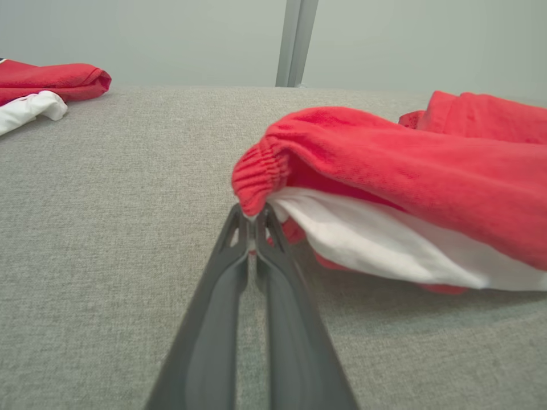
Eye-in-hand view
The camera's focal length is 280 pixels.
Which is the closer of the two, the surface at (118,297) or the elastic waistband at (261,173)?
The elastic waistband at (261,173).
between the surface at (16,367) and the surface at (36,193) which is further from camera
The surface at (36,193).
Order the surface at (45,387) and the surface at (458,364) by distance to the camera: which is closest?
The surface at (45,387).
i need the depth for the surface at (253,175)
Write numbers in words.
Ten centimetres.
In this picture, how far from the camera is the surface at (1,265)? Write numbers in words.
Thirteen centimetres.
